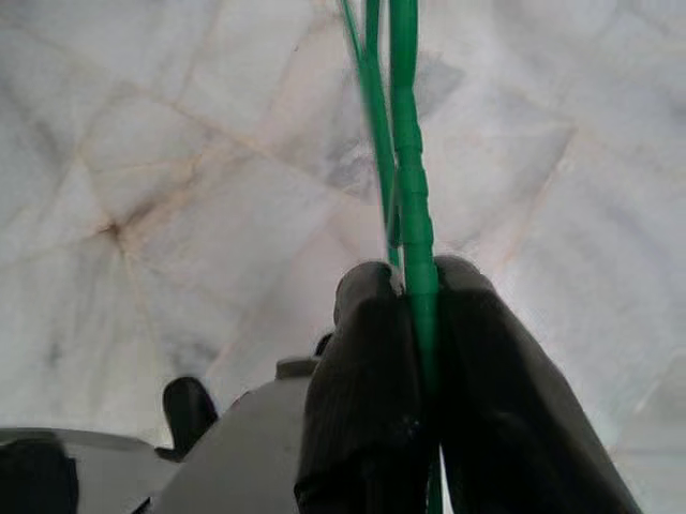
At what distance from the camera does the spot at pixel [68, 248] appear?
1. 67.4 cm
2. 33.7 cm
1.
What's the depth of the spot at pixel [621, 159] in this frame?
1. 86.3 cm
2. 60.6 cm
2.
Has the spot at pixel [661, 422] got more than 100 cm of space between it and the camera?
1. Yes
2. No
2.
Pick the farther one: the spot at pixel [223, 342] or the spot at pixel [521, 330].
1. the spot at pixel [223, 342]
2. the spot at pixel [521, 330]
1.
